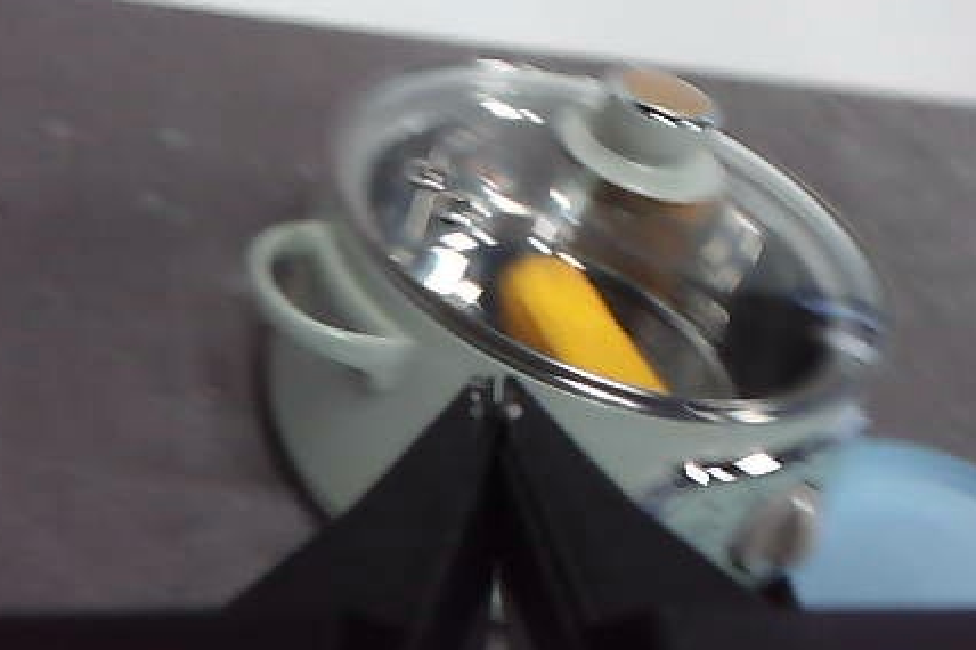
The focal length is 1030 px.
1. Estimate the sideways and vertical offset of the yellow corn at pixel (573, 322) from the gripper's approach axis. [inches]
right by 1.4, down by 5.4
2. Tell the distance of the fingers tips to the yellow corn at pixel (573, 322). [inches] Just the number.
12.8
